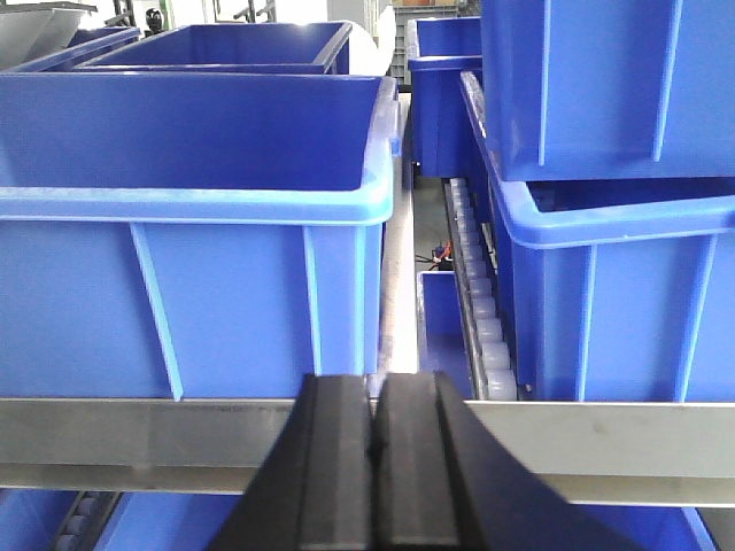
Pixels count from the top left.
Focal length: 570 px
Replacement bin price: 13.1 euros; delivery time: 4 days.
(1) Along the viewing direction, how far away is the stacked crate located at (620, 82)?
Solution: approximately 31.0 cm
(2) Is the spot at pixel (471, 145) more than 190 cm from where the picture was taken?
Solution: no
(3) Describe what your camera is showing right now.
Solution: Blue plastic bins sit on a metal rack with roller tracks, with your dark gripper at the bottom of the view.
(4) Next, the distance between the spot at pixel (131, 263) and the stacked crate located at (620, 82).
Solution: approximately 29.6 cm
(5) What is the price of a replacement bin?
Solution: 13.1 euros
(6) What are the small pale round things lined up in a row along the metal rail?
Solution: Rollers
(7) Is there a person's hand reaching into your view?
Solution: No
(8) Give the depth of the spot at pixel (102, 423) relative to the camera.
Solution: approximately 39.9 cm
